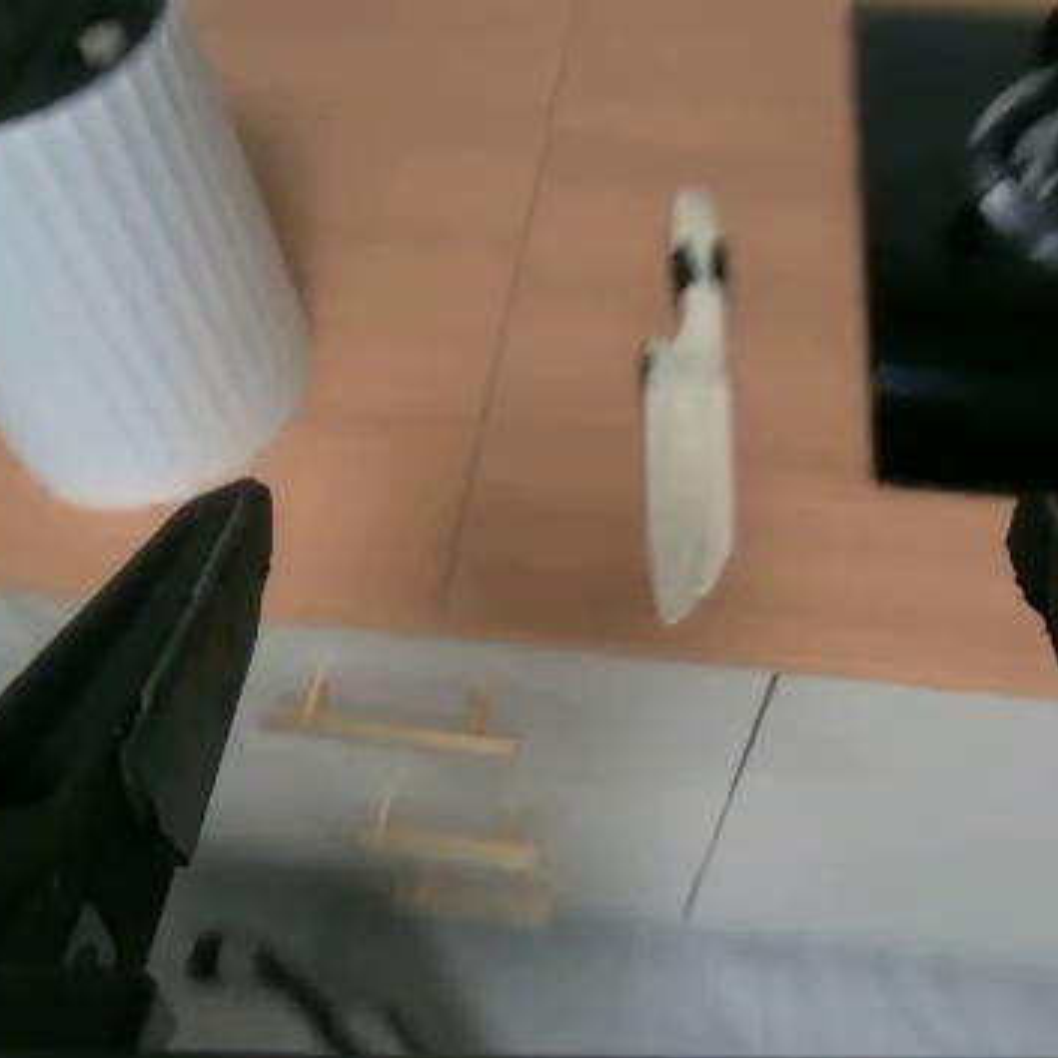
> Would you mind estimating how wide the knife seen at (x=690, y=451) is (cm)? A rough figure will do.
The knife seen at (x=690, y=451): about 4 cm.
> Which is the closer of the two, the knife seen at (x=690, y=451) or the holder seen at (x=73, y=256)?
That would be the holder.
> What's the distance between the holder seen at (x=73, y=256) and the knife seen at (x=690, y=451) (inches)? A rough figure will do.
About 11 in, straight-line.
